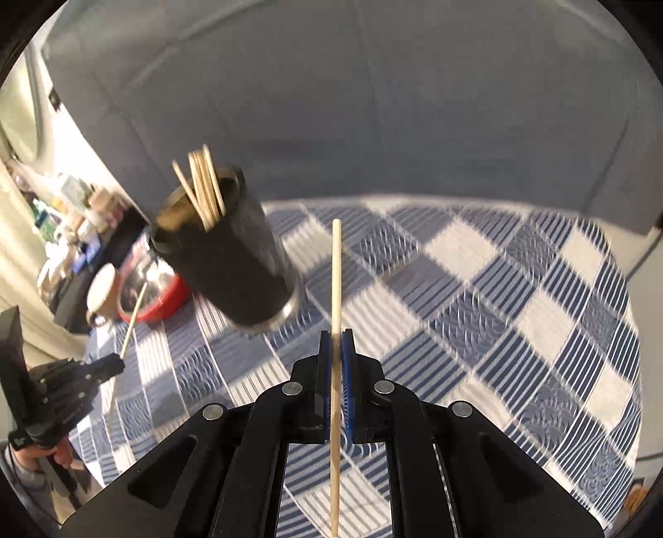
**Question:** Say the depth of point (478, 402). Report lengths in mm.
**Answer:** About 198mm.

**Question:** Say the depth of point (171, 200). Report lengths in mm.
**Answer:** About 220mm.

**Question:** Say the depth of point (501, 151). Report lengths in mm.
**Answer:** About 240mm.

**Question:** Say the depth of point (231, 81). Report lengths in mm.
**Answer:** About 227mm.

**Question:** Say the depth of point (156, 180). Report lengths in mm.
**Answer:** About 399mm.

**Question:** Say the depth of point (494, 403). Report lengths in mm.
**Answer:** About 192mm.

